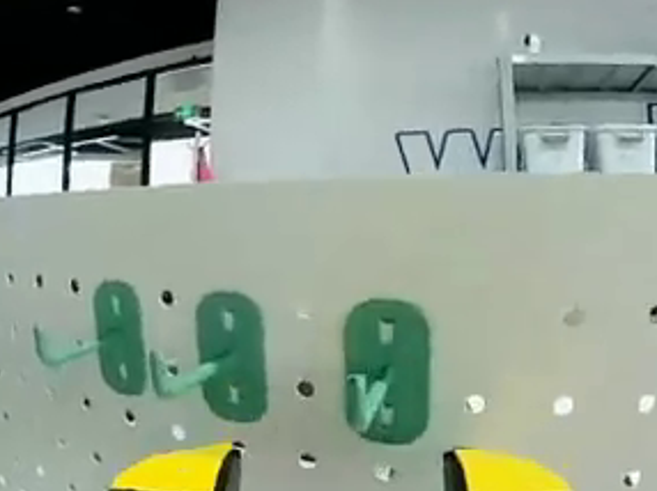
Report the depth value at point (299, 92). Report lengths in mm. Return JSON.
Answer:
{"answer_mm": 2659}
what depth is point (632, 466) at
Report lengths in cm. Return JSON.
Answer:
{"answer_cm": 11.3}
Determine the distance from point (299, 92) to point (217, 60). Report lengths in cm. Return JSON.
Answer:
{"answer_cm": 62.2}
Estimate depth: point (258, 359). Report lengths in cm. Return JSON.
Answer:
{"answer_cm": 15.1}
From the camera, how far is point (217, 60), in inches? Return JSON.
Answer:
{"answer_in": 110.9}
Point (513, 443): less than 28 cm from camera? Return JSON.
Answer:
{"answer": true}
